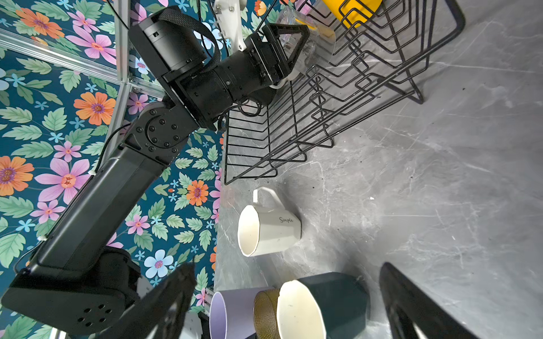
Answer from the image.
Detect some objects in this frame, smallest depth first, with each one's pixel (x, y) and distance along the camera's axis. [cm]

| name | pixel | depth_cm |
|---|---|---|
| dark green cup | [333, 305] | 21.9 |
| brown cup | [266, 326] | 31.3 |
| white mug | [262, 230] | 32.4 |

